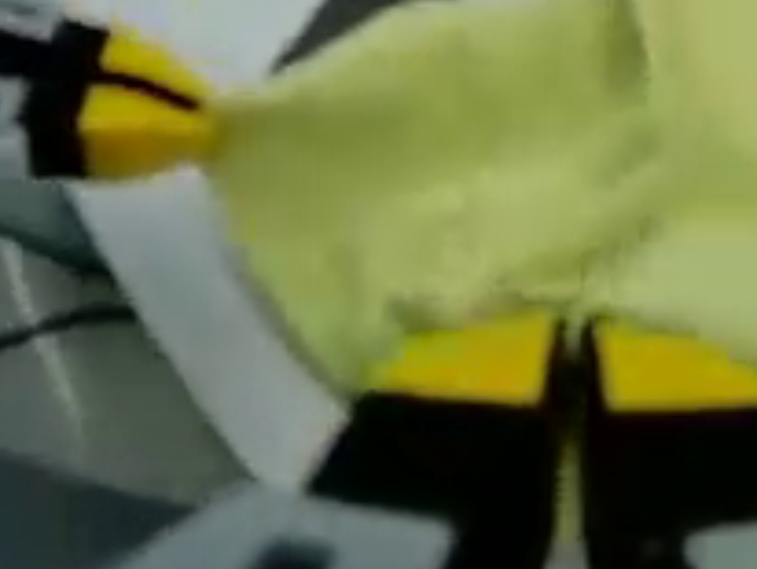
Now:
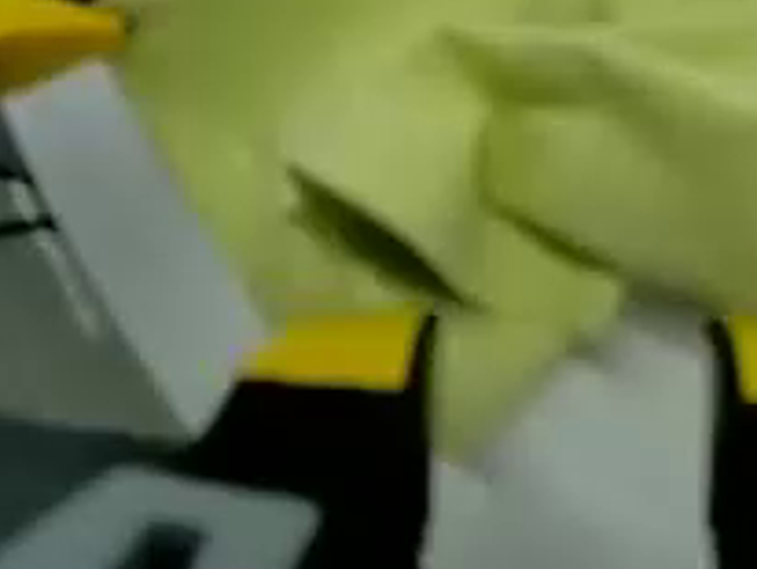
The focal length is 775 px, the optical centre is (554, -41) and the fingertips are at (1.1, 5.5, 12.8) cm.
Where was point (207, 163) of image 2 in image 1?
[287, 264]
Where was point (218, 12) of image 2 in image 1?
[304, 138]
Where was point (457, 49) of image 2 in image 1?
[530, 210]
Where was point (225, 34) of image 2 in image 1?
[309, 158]
